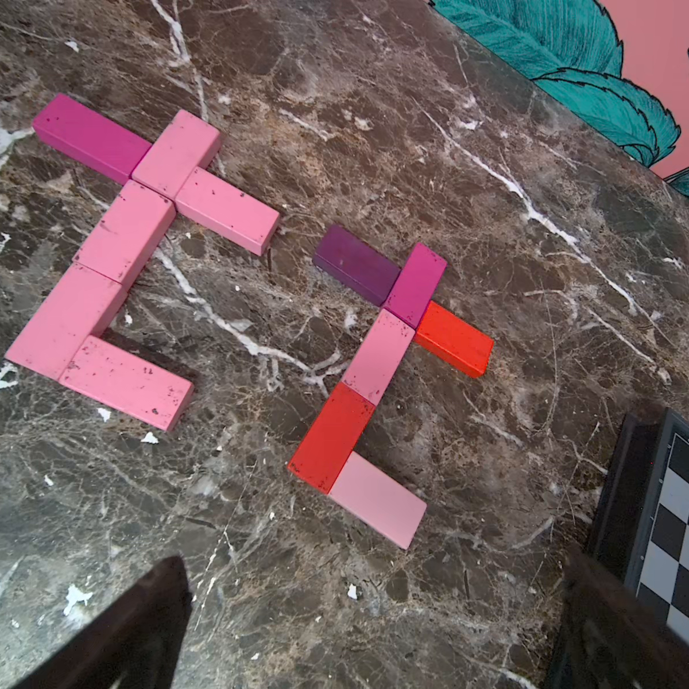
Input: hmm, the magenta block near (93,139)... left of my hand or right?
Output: left
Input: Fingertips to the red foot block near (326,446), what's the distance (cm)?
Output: 15.1 centimeters
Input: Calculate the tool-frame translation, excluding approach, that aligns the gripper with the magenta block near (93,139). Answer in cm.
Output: 17.9 centimeters left / 9.2 centimeters up
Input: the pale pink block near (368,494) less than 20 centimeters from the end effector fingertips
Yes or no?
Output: yes
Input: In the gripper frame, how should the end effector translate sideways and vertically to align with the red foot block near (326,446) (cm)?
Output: 3.1 centimeters left / 6.9 centimeters down
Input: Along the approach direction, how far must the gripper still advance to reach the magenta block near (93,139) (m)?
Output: 0.211 meters
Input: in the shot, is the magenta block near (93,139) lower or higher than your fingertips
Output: higher
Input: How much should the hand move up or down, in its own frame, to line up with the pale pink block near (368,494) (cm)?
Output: 9.5 centimeters down
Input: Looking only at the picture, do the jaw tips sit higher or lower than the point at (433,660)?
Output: higher
